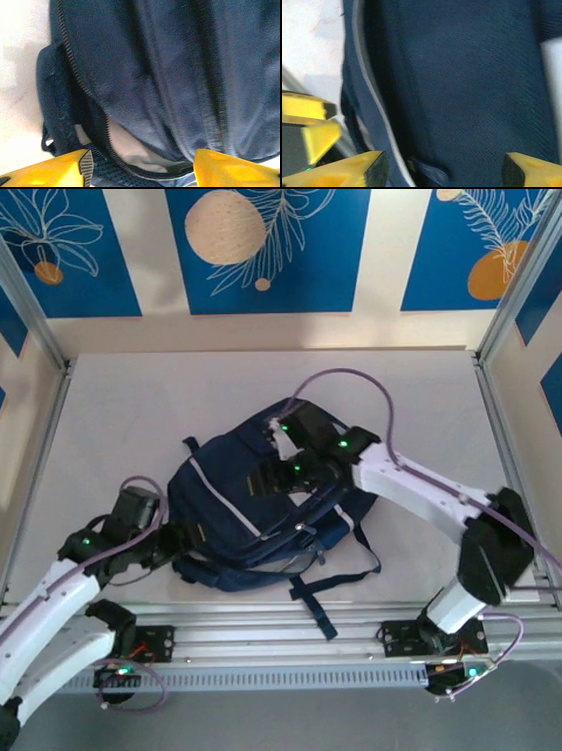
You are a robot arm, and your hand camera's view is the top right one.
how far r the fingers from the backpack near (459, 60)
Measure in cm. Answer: 7 centimeters
